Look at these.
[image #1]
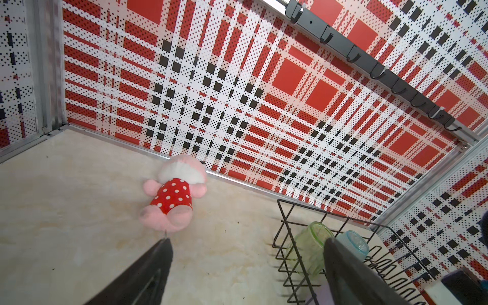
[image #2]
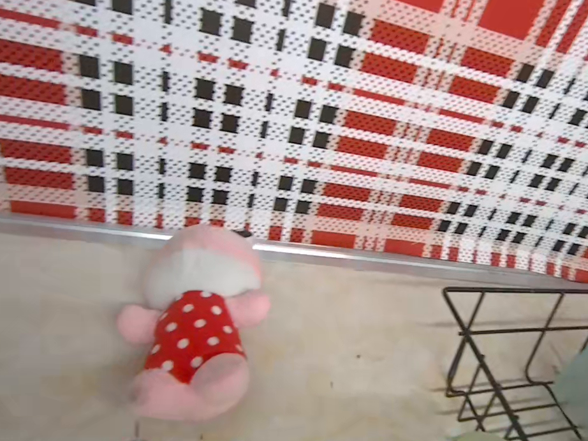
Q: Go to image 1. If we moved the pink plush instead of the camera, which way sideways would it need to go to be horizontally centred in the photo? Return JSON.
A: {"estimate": "right"}
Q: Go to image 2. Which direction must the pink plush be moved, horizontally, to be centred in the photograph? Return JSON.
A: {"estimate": "right"}
